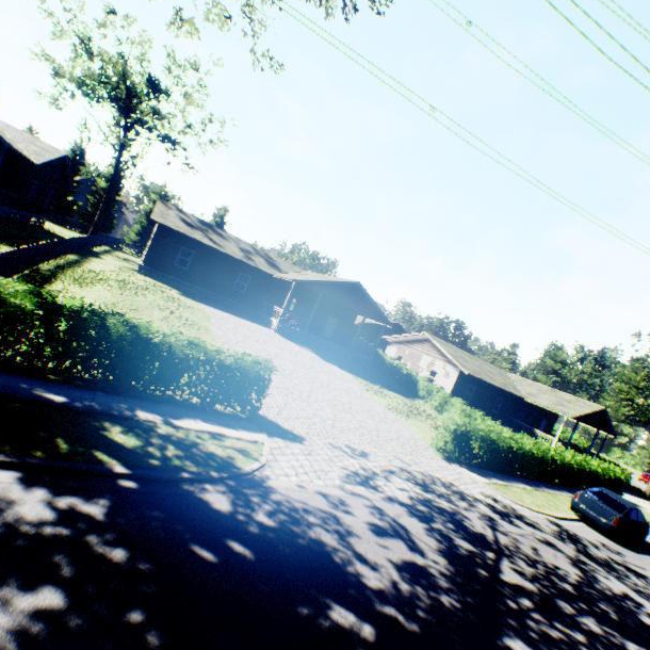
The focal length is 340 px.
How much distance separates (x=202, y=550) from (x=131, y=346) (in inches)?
220

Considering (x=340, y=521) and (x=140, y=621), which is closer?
(x=140, y=621)

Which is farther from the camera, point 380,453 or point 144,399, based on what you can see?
point 380,453

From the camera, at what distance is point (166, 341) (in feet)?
30.6

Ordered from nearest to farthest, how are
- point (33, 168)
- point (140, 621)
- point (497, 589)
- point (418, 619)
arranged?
point (140, 621) → point (418, 619) → point (497, 589) → point (33, 168)

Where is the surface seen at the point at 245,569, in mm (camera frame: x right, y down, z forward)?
(-1176, 3634, 5059)

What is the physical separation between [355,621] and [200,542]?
2544 millimetres

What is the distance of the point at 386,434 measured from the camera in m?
15.6

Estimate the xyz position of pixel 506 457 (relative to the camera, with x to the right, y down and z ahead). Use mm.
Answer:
(9422, 6896, 17631)

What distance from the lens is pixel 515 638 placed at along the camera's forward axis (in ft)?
19.7

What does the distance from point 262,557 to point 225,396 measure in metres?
5.29

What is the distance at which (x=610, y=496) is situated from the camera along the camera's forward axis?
1549 cm

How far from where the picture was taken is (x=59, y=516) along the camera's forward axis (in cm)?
465

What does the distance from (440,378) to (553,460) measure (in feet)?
40.0

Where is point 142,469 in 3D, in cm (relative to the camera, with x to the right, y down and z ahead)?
(-328, 260, 614)

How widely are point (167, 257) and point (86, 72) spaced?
960 inches

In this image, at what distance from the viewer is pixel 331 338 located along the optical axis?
35277 mm

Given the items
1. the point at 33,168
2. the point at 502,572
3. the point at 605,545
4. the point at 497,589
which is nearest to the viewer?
the point at 497,589

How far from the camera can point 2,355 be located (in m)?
7.68

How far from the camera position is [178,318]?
17871mm

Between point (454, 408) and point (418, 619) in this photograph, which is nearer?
point (418, 619)

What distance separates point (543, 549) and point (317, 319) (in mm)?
25834

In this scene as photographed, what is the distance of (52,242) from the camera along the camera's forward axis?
16723mm
